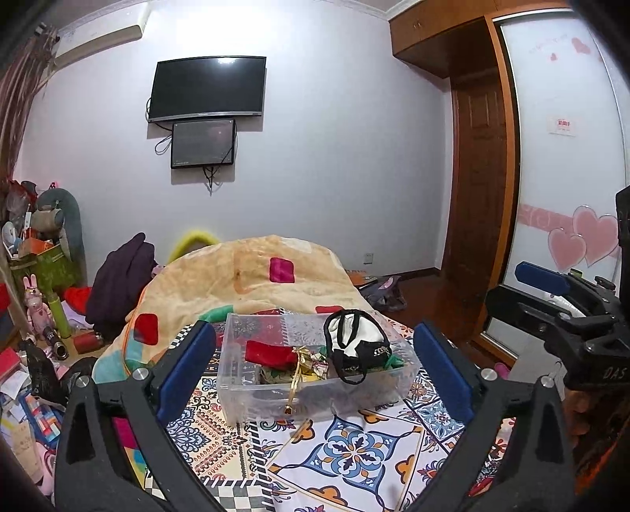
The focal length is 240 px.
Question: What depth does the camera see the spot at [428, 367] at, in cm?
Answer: 9.5 centimetres

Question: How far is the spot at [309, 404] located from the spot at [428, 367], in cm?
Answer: 20.6 centimetres

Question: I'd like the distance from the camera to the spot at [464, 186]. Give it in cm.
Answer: 185.4 centimetres

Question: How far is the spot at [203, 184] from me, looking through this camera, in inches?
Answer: 53.7 inches

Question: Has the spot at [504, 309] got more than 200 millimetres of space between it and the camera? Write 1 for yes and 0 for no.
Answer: 0

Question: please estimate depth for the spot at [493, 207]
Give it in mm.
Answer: 1564 millimetres

